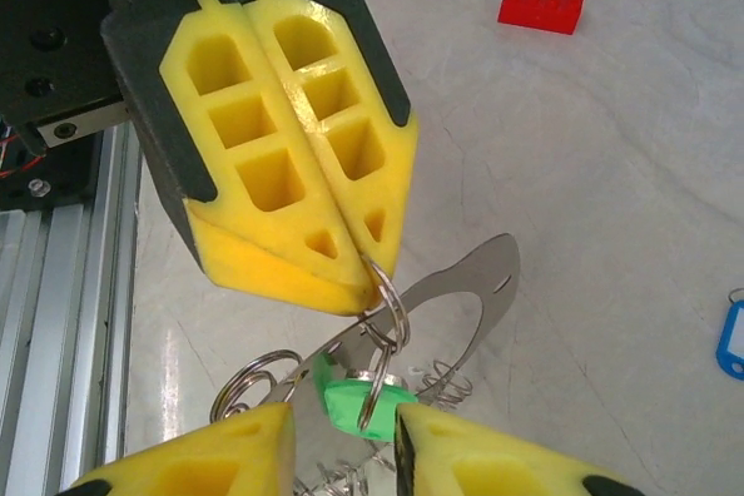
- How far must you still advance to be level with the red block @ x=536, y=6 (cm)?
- 38.6 centimeters in the pointing direction.
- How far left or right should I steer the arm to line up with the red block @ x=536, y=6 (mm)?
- Something like 163 millimeters right.
